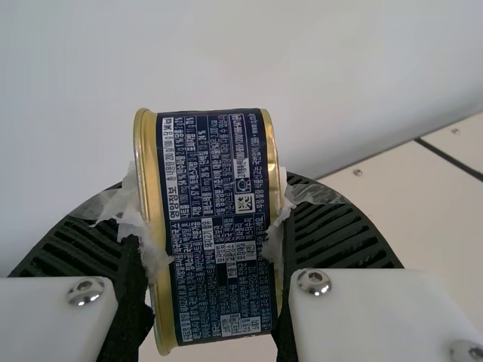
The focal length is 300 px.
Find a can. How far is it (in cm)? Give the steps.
Position in the image: (207, 165)
Opposite edges: (201, 112), (226, 339)
Span in the image = sqrt((226 - 201)^2 + (339 - 112)^2) = 228 px
True span ≈ 8.2 cm
Distance = focal length * true span / span in the image = 300 * 8.2 / 228 = 10.8 cm
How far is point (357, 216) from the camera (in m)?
0.10
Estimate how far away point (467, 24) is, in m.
0.48
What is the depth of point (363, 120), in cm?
53.3
